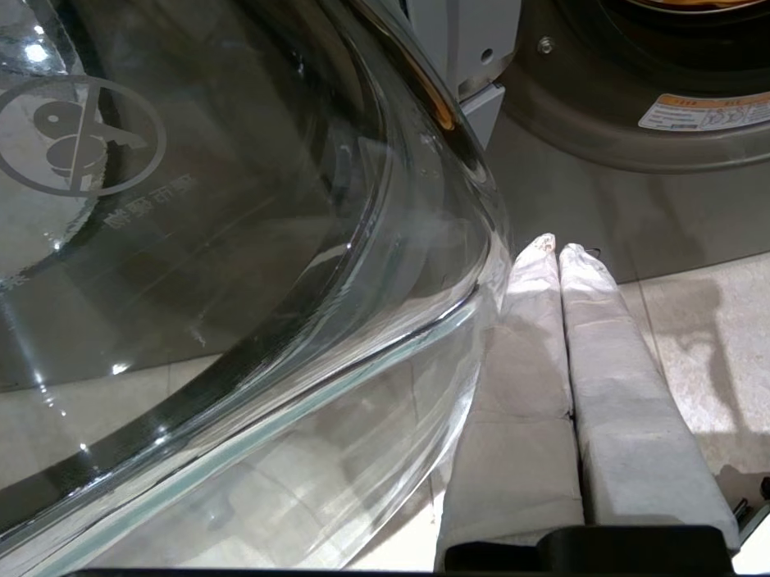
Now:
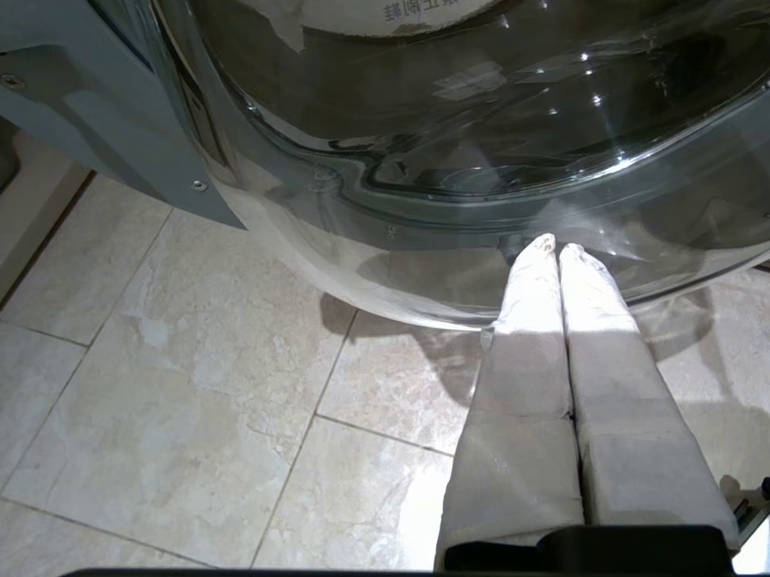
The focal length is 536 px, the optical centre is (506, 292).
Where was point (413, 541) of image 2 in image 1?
[382, 546]
